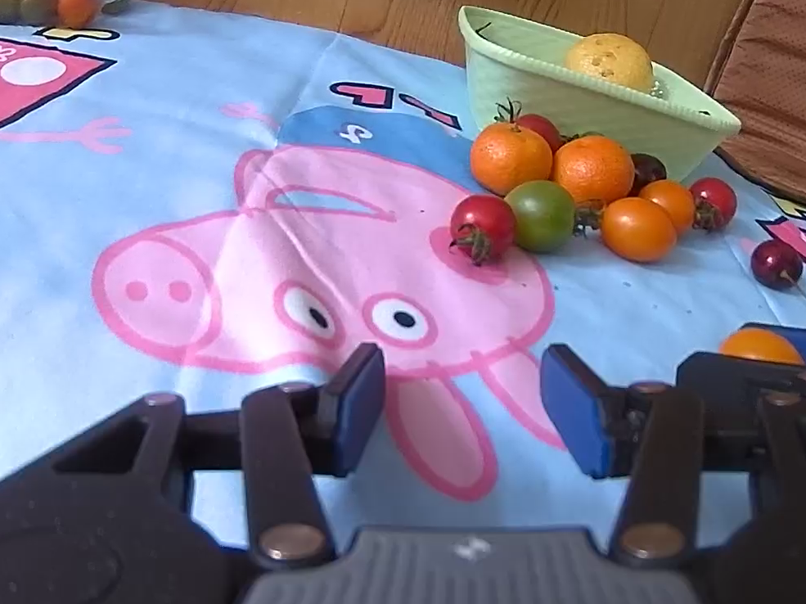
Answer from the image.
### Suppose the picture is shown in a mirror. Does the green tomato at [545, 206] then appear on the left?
Yes.

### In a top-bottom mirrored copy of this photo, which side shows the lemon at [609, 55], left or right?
Right.

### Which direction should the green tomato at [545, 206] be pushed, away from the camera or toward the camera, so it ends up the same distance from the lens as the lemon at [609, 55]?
Away from the camera.

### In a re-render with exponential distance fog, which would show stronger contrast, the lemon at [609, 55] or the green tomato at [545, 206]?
The green tomato.

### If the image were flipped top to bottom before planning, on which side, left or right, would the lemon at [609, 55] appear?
Right.

